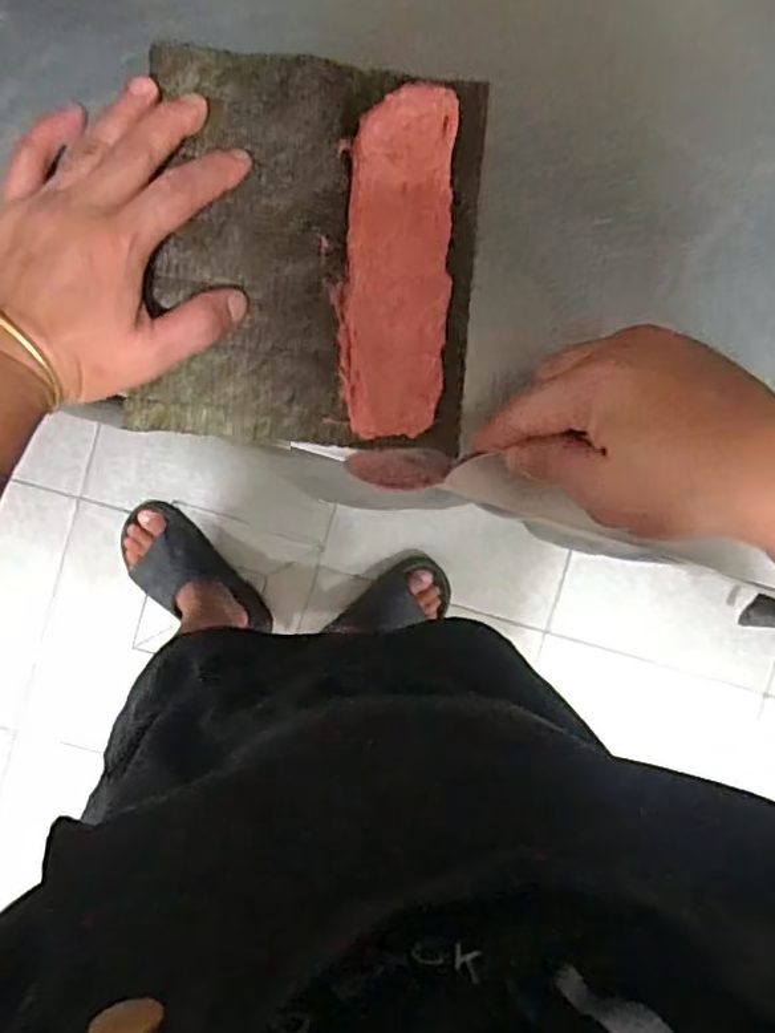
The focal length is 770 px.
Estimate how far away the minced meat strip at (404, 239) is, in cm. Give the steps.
Endpoints: (413, 83), (382, 439)
Real size ~ 19.3 cm
Size in pixels = sqrt((413 - 382)**2 + (439 - 83)**2) = 357 px
Depth = focal length * real size / size in pixels = 770 * 19.3 / 357 = 41.6 cm
